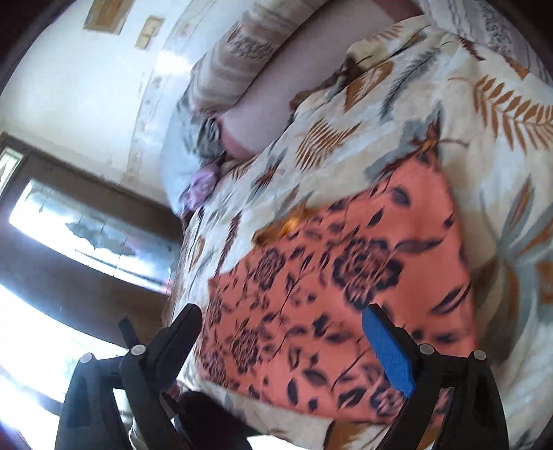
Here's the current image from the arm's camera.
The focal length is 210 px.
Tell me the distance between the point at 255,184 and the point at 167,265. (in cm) 101.7 centimetres.
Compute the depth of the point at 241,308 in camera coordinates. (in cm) 33.6 centimetres.
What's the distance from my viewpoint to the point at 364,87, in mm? 324 millimetres.
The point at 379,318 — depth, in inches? 3.5 inches.
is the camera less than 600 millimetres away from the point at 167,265 No.
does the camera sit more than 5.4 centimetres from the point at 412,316 Yes.
